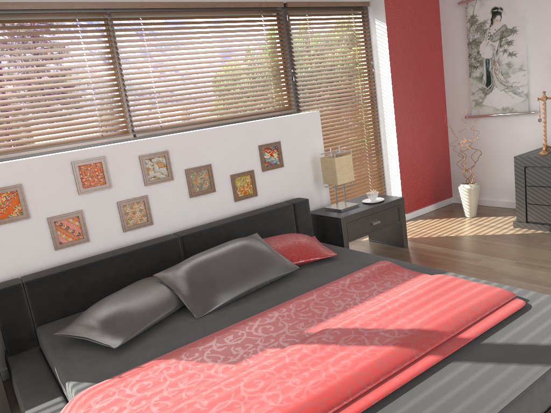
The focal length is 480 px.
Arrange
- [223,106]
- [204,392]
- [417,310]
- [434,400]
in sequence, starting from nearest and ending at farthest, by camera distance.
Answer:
[434,400] < [204,392] < [417,310] < [223,106]

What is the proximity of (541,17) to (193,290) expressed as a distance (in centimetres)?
369

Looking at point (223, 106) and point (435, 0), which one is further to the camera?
point (435, 0)

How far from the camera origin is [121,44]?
3257 millimetres

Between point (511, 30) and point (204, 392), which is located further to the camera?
point (511, 30)

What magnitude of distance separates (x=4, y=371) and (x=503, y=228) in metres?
3.80

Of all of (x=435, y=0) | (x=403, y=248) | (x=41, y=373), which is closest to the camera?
(x=41, y=373)

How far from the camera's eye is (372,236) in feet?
13.8

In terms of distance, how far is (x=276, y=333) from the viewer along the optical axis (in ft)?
6.77

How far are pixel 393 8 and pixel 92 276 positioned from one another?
349 cm

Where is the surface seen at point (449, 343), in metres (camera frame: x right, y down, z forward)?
(0.65, 0.52, 1.79)

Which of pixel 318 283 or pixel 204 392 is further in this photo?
pixel 318 283

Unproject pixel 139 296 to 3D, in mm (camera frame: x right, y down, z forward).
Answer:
(-697, 463, 2449)

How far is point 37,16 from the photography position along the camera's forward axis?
9.47ft

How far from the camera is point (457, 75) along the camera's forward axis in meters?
4.78

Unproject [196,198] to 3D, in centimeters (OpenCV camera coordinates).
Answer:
(-55, -5, 331)

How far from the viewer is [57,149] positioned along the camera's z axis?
301 centimetres

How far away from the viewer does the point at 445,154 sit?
502 cm

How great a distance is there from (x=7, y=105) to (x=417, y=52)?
3.58 meters

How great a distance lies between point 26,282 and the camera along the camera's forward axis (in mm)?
2570

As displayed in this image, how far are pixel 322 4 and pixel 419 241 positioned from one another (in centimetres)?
220

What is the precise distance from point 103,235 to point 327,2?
274 centimetres

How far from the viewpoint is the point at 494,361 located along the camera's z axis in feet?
5.52
